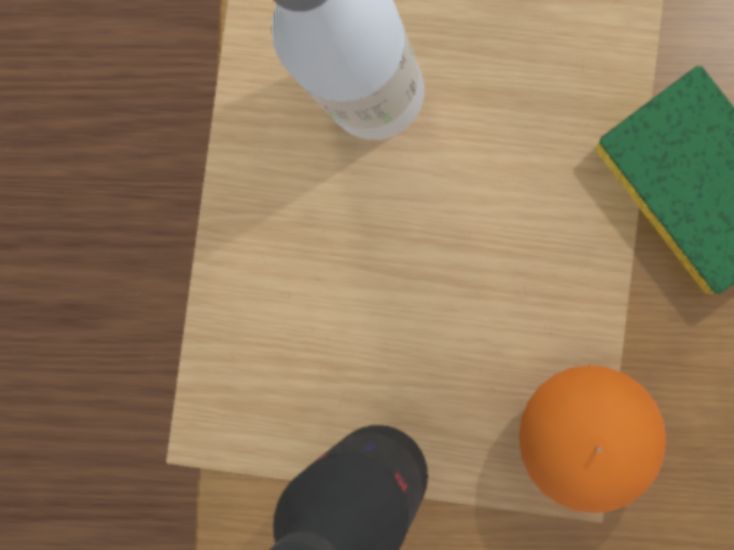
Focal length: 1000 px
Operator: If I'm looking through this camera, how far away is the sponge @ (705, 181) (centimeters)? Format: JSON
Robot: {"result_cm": 54.4}
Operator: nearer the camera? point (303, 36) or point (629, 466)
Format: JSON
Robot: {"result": "point (303, 36)"}
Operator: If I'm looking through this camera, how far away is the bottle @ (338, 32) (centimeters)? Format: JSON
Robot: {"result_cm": 42.6}
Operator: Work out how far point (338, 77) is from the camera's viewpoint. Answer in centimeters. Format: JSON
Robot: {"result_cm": 45.6}
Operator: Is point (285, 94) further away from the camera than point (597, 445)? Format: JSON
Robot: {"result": true}
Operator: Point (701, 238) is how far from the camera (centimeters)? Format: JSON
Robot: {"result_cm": 54.3}
